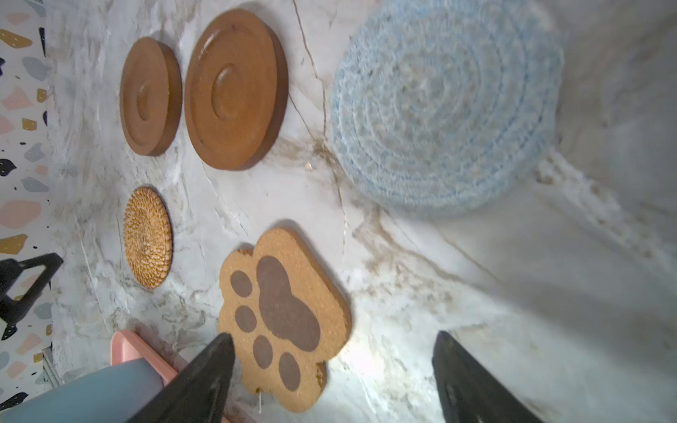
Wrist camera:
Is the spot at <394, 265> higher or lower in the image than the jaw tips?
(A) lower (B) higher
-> (B) higher
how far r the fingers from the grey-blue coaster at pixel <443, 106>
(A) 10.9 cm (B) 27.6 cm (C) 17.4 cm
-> (A) 10.9 cm
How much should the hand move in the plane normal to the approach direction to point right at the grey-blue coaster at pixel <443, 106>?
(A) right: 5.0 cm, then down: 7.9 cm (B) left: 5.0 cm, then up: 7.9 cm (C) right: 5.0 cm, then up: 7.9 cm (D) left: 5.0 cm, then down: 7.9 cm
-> (C) right: 5.0 cm, then up: 7.9 cm
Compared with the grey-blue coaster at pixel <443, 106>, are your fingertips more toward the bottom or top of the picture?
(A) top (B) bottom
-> (B) bottom
